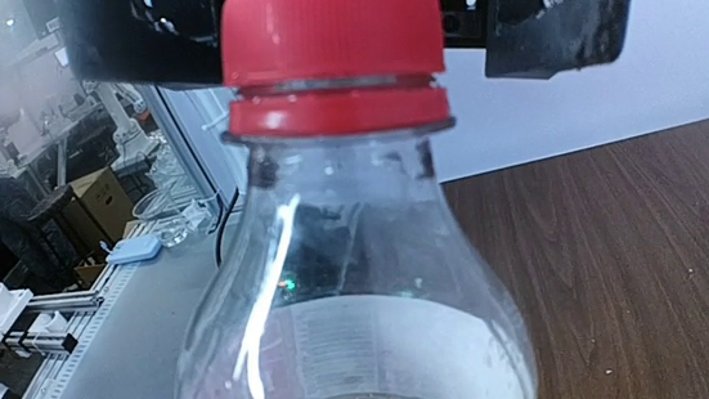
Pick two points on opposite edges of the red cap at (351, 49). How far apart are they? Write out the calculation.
True span ~ 3.1 cm
Opposite edges: (223, 59), (443, 43)
Span in the image = sqrt((443 - 223)**2 + (59 - 43)**2) = 221 px
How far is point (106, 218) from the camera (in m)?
2.432
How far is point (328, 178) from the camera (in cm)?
5.6
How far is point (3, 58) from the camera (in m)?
2.662
